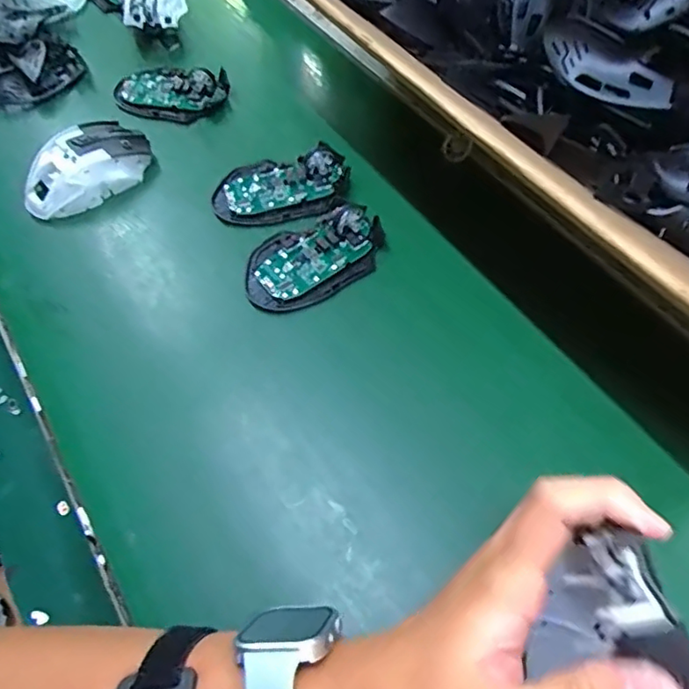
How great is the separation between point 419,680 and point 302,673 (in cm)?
5.0

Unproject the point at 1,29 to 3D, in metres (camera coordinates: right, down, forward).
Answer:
(-0.375, -0.344, 0.627)

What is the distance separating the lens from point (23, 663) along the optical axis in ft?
0.88

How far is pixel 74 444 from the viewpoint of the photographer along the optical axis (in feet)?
1.55

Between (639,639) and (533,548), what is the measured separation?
44 mm

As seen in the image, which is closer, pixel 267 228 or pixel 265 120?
pixel 267 228

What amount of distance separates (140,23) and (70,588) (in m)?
0.54

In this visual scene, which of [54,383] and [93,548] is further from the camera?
[54,383]

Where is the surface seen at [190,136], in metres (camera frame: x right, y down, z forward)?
(-0.146, -0.197, 0.543)

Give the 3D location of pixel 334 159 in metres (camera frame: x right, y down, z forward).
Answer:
(-0.009, -0.157, 0.486)

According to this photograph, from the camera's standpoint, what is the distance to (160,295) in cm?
44.2

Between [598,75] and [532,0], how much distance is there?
0.396ft

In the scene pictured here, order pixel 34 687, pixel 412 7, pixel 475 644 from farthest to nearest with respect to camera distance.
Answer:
pixel 412 7 > pixel 34 687 > pixel 475 644

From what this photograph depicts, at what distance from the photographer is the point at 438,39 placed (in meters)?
0.44

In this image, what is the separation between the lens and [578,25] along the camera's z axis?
0.38 metres

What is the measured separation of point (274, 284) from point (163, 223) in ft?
0.43

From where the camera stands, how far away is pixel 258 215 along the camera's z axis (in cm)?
47.5

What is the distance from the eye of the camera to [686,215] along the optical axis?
366 millimetres

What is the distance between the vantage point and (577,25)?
38.2cm

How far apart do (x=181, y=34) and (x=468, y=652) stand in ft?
2.15

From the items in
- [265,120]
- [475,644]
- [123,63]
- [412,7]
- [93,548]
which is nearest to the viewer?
[475,644]

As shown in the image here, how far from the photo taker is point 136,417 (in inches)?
18.47

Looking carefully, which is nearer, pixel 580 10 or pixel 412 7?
pixel 580 10
